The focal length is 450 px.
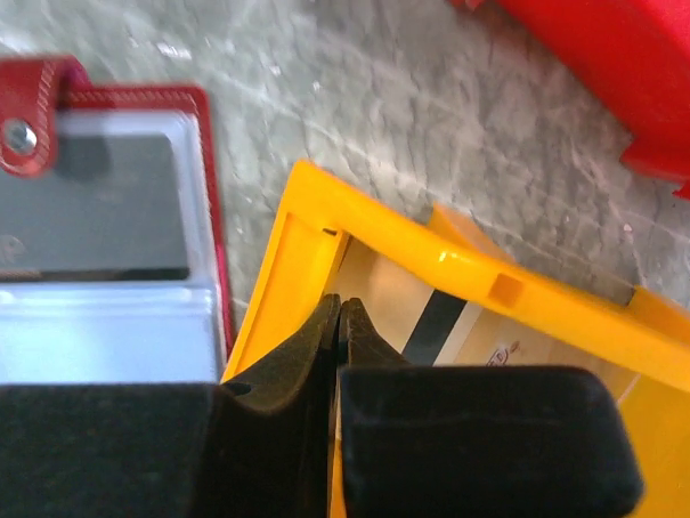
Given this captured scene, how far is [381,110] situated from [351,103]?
1.1cm

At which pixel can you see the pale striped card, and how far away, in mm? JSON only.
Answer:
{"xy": [443, 315], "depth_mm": 172}

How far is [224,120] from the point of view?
162 millimetres

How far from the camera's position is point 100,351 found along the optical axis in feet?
0.597

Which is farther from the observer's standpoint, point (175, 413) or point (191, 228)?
point (191, 228)

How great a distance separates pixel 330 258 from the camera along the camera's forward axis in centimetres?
12.9

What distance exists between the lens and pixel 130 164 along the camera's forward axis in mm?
157

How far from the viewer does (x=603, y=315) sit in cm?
9.7

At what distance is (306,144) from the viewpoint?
164mm

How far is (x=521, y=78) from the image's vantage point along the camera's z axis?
0.504ft

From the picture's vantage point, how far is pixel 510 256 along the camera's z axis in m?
0.174

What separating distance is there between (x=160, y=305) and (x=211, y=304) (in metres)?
0.019

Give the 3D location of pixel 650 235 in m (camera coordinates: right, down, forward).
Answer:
(0.120, -0.009, 0.170)

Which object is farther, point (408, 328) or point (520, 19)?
point (408, 328)

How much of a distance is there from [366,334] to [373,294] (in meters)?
0.065

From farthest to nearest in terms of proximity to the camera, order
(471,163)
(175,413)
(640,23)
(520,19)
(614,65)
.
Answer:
(471,163), (520,19), (614,65), (640,23), (175,413)

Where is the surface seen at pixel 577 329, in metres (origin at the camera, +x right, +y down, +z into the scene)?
(0.052, 0.016, 0.098)

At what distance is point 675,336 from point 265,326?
136 mm
